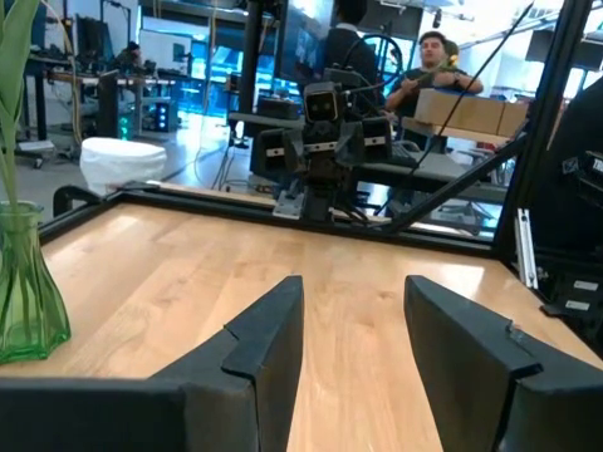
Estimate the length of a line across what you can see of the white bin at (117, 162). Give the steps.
Physical size ≈ 46.7 cm
Edges: (81, 166), (163, 166)
Size in pixels = 163 − 81 = 82 px
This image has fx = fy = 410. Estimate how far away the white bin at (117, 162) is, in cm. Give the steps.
Distance from the camera = focal length × physical size ÷ size in pixels = 410 × 46.7 ÷ 82 = 233.5 cm
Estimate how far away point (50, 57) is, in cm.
428.3
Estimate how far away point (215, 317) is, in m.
0.449
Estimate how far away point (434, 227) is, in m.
0.847
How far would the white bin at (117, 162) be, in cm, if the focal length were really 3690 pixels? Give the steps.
Distance from the camera = focal length × physical size ÷ size in pixels = 3690 × 46.7 ÷ 82 = 2101.5 cm
